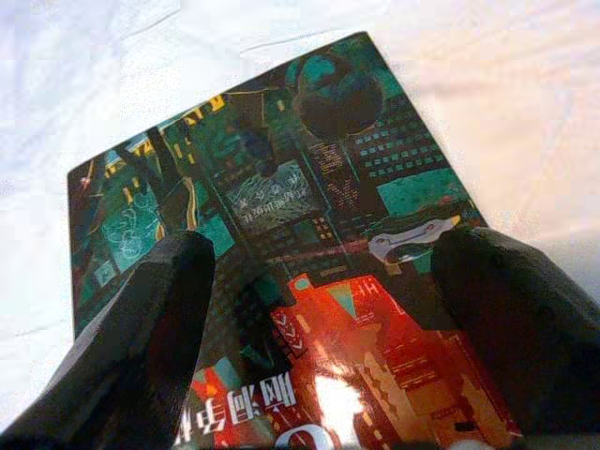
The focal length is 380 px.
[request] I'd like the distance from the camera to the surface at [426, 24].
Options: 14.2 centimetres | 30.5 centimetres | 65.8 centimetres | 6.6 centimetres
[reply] 14.2 centimetres
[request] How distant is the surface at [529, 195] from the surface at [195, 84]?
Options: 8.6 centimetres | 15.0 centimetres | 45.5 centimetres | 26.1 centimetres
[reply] 15.0 centimetres
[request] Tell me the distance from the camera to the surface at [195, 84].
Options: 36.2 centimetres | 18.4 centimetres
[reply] 18.4 centimetres
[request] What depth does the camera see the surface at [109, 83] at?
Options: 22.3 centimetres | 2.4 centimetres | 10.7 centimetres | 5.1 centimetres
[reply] 22.3 centimetres
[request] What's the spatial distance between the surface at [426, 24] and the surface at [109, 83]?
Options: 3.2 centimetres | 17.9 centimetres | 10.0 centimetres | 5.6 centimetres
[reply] 17.9 centimetres
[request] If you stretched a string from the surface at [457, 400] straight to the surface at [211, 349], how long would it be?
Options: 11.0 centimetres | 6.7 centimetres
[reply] 6.7 centimetres
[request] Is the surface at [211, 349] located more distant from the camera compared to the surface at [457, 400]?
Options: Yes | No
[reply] Yes
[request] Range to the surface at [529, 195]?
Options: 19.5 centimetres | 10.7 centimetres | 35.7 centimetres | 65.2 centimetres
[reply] 10.7 centimetres
